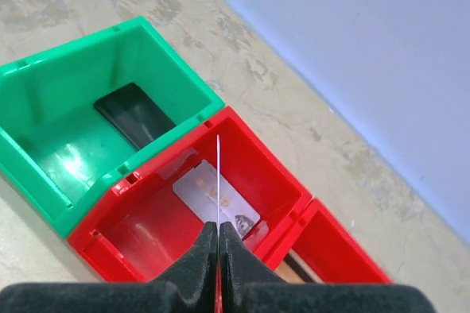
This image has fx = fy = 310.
### to reach the green bin near (34,121) do the jaws go right? Return a boolean.
False

### how far ahead along the gripper direction is the green bin near (34,121)
In mm, please.
Approx. 150 mm

